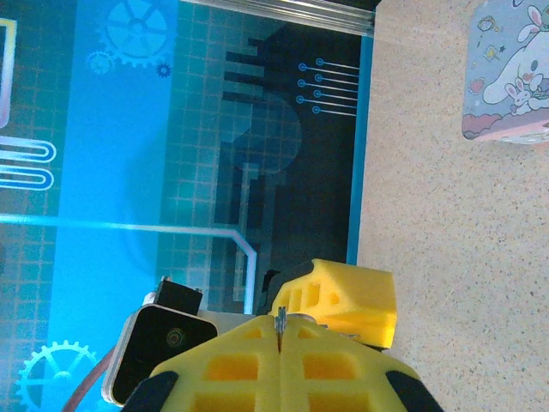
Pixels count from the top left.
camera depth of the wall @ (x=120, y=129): 681 millimeters
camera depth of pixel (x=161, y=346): 155 millimeters
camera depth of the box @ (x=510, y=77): 276 millimeters
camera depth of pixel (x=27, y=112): 645 millimeters
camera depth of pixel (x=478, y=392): 370 millimeters
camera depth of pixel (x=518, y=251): 337 millimeters
